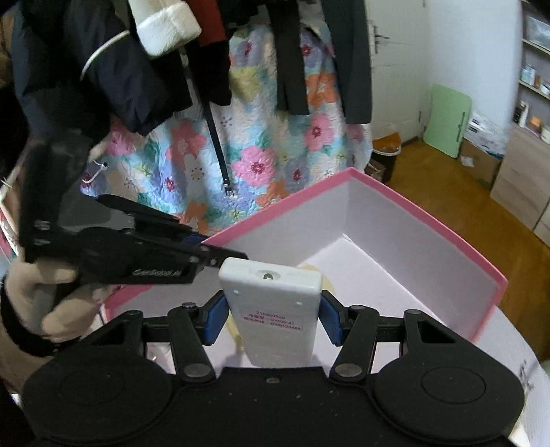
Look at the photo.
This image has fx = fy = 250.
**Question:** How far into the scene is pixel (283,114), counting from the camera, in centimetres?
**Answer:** About 85.3 centimetres from the camera.

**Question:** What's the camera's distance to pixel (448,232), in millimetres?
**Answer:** It's 189 millimetres away.

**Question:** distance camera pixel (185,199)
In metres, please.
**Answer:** Estimated at 0.828 metres.

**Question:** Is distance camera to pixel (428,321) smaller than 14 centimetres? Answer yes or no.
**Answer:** Yes

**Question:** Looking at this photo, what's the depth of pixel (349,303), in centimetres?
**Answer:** Around 27.3 centimetres.

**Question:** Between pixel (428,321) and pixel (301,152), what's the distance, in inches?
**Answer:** Around 38.6 inches.

